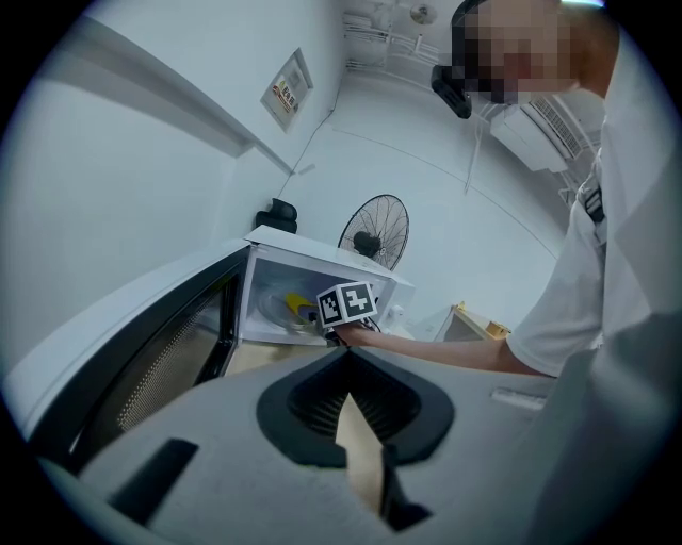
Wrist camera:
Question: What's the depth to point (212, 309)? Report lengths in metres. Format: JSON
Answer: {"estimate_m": 0.20}

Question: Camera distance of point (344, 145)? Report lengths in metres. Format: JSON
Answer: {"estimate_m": 1.46}

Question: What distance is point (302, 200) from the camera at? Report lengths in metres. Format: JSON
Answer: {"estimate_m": 1.61}

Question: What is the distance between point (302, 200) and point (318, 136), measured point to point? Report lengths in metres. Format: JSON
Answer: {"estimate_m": 0.74}

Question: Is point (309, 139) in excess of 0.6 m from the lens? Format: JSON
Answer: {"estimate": true}

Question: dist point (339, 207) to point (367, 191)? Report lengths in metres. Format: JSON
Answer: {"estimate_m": 0.33}

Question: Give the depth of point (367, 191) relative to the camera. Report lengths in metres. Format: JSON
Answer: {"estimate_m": 1.55}

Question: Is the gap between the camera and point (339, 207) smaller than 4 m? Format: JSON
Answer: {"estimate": true}

